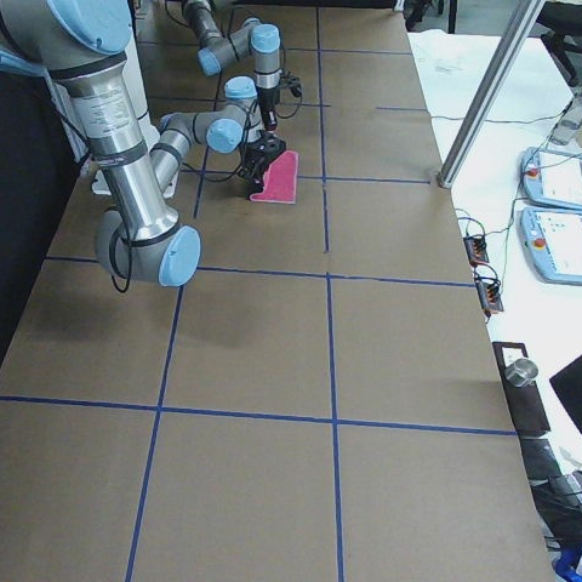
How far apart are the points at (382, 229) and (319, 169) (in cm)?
31.5
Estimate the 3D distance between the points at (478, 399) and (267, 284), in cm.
57.7
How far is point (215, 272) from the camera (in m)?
1.24
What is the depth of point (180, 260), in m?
0.83
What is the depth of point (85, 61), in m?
0.61
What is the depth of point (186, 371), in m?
1.07
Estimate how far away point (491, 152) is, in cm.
170.2
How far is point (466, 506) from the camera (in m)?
0.91
